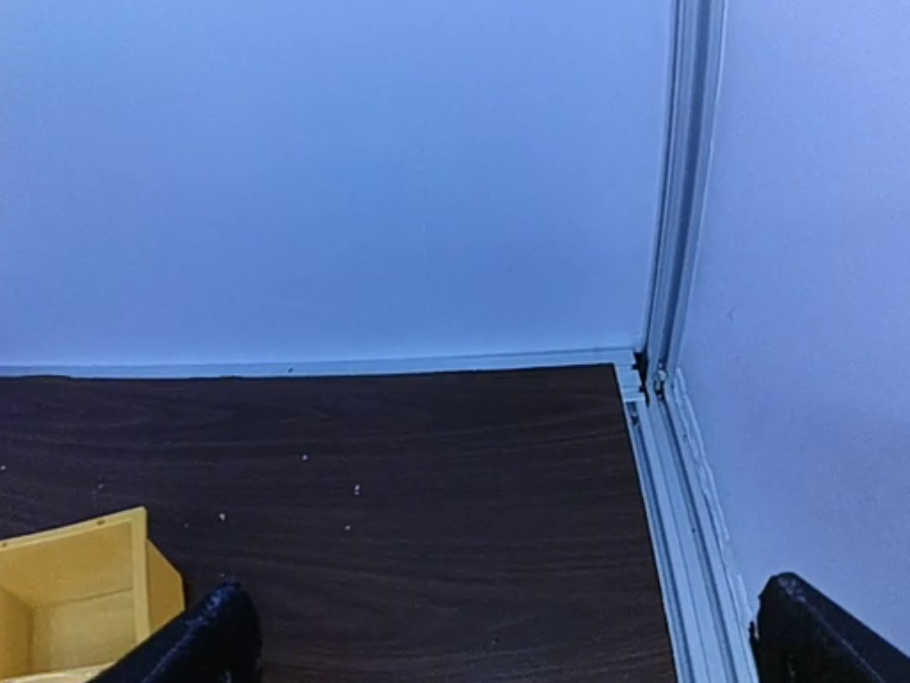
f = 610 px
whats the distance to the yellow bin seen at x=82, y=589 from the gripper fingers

Distance is 430 millimeters.

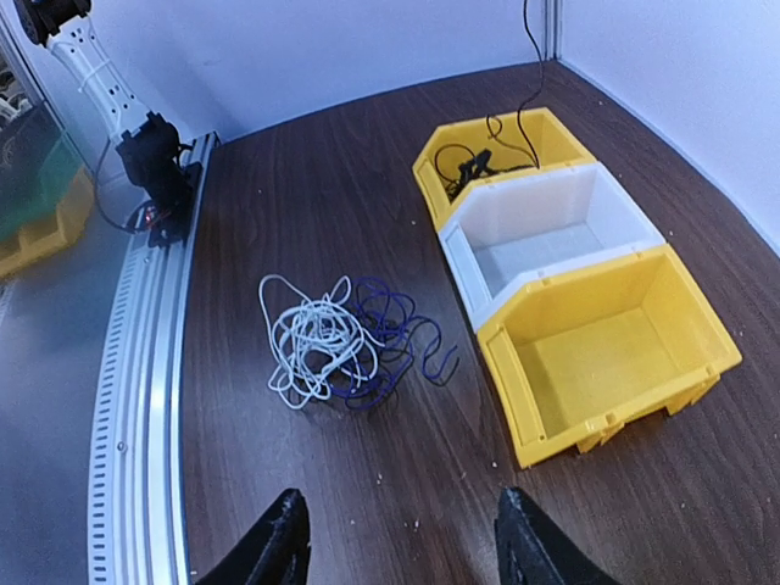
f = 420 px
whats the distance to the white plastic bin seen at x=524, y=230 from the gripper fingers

Distance is 373 millimeters.

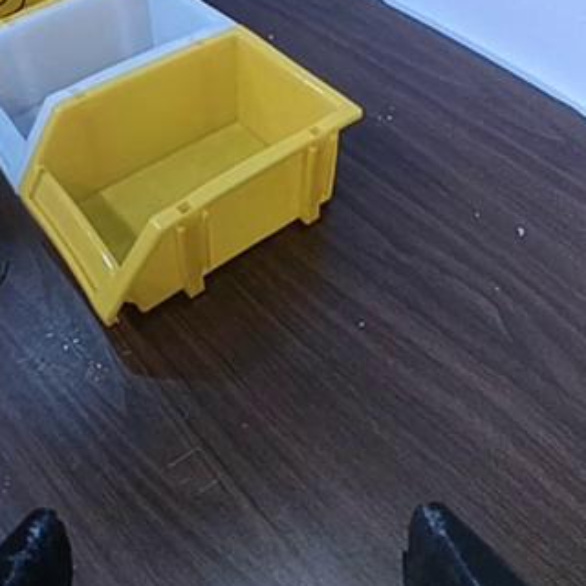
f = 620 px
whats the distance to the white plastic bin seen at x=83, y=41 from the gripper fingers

Distance is 445 millimeters.

